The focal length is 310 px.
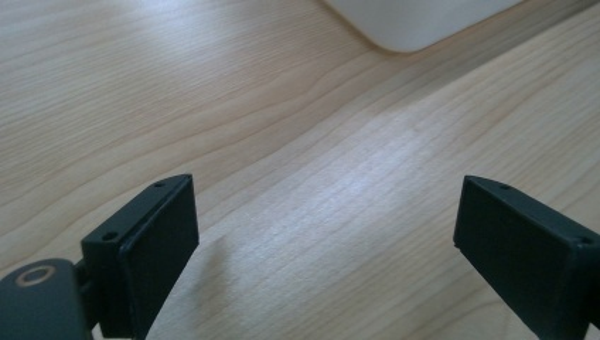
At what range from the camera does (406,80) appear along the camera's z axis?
0.546 feet

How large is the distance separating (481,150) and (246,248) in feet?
0.381

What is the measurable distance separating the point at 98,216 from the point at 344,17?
0.173 m

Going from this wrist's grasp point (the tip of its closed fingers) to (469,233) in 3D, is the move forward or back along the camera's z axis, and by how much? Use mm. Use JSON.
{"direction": "back", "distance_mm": 25}

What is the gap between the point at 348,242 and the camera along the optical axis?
12.0 centimetres

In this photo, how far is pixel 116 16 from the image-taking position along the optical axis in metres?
0.189

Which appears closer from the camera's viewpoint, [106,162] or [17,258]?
[17,258]

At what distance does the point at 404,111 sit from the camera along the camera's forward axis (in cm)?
15.5

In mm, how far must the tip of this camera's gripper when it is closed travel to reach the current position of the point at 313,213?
17

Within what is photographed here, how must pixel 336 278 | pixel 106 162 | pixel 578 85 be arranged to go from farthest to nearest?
pixel 578 85, pixel 106 162, pixel 336 278

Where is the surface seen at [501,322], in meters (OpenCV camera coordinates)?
(0.071, 0.053, 0.107)

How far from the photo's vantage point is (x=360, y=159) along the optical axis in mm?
140

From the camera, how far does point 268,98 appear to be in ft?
0.516

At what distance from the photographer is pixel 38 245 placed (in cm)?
11.8

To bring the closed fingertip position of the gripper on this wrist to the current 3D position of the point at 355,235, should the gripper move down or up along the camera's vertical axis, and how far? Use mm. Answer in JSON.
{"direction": "down", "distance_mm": 19}

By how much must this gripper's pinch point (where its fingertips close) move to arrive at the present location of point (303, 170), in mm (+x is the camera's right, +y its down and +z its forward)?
(-8, -7, 23)

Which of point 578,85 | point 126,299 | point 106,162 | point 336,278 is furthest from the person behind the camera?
point 578,85

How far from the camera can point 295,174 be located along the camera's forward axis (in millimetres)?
135

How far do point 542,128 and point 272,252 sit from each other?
14.6 centimetres

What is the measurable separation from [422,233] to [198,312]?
0.089 meters

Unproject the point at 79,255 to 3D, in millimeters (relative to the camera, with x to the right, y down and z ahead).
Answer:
(-83, 32, 115)

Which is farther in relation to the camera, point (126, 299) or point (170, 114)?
point (170, 114)

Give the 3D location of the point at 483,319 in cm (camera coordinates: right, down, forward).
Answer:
(6.4, 5.3, 10.7)

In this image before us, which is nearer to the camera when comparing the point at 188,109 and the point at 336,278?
the point at 336,278

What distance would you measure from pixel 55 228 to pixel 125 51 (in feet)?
0.341

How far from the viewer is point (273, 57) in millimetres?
173

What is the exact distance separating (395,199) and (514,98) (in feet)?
0.309
